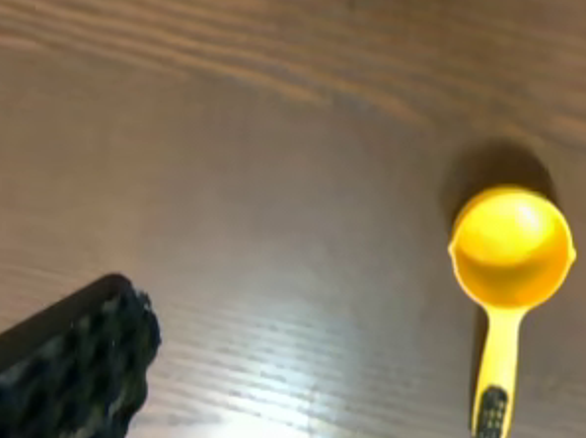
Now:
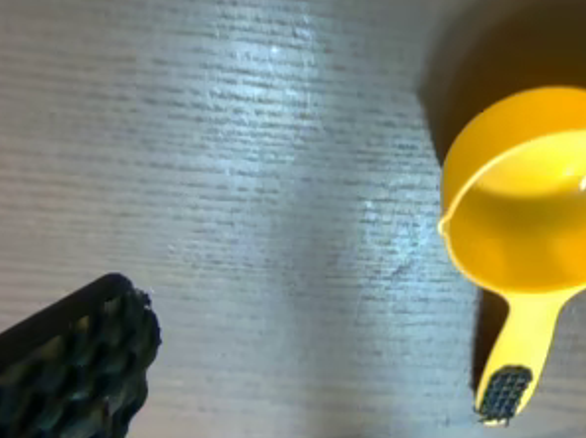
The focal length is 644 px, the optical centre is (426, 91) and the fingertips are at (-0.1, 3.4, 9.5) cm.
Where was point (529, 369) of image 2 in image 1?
[505, 391]
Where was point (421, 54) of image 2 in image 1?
[440, 175]
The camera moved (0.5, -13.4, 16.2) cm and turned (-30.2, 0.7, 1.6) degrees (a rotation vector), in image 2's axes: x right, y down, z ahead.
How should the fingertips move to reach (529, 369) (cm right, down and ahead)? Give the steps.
Same point in image 1: (505, 391)
Lens distortion: small
With the camera's turn undone = (505, 391) rotated by (30.2, -0.7, -1.6) degrees = (493, 30)
Shift in y = 30 - 369 = -339 px
Pixels from centre = 30 - 91 = -61 px
Depth = (focal length · move down - pixels from centre · move ahead) / shift = (644 · (-13.4) - (-61) · 16.2) / (-339) = (-8629.6 - (-988.2)) / (-339) = -7641.4 / (-339) = 22.5 cm
Right of the camera = (x - centre x) · depth / focal length = (529 - 426) · 22.5 / 644 = 3.6 cm
Down from the camera = (y - centre y) · depth / focal length = (369 - 91) · 22.5 / 644 = 9.7 cm
From the fingertips = (right, down, depth) - fingertips = (3.6, 9.7, 22.5) - (-0.1, 3.4, 9.5) = (3.7, 6.3, 13.0) cm
Between the fingers? no
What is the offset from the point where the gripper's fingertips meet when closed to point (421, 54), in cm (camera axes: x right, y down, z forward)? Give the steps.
Same point in image 1: (440, 175)
Lens distortion: small
With the camera's turn undone = (440, 175) rotated by (30.2, -0.7, -1.6) degrees = (430, -180)
Shift in y = -180 - 54 = -234 px
Pixels from centre = -180 - 91 = -271 px
Depth = (focal length · move down - pixels from centre · move ahead) / shift = (644 · (-13.4) - (-271) · 16.2) / (-234) = (-8629.6 - (-4390.2)) / (-234) = -4239.4 / (-234) = 18.1 cm
Right of the camera = (x - centre x) · depth / focal length = (421 - 426) · 18.1 / 644 = -0.1 cm
Down from the camera = (y - centre y) · depth / focal length = (54 - 91) · 18.1 / 644 = -1.0 cm
From the fingertips = (right, down, depth) - fingertips = (-0.1, -1.0, 18.1) - (-0.1, 3.4, 9.5) = (0.0, -4.4, 8.6) cm
Between the fingers? no
